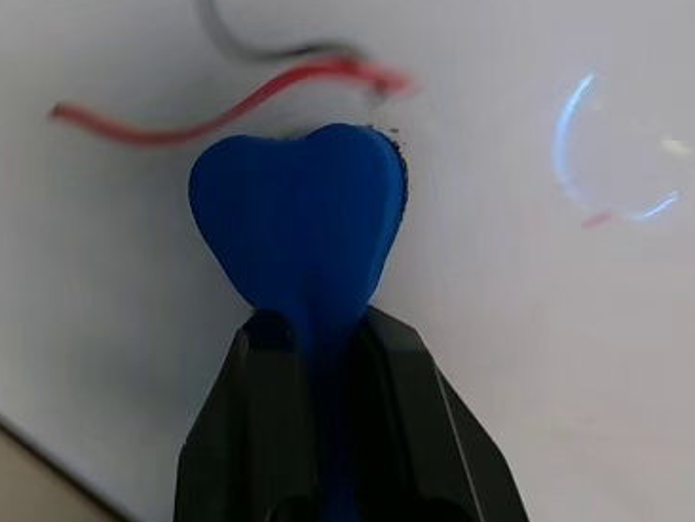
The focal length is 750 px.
Operator: the camera and the point at (574, 336) more than 8.5 centimeters apart? (yes/no)
Robot: Yes.
Operator: Is the point at (690, 238) nearer the camera than the small bright blue eraser block @ (299, 207), or is it the reverse?
Robot: small bright blue eraser block @ (299, 207)
Operator: in the picture how much farther away the point at (547, 245) is than the point at (293, 323)
(in centimeters)
Robot: 2.9
Operator: What's the straight distance from the small bright blue eraser block @ (299, 207) over to the point at (293, 323)? (in centimeters)
Robot: 1.9
Operator: How far is the point at (574, 336) to the point at (439, 27)? (in centimeters)
Robot: 6.8
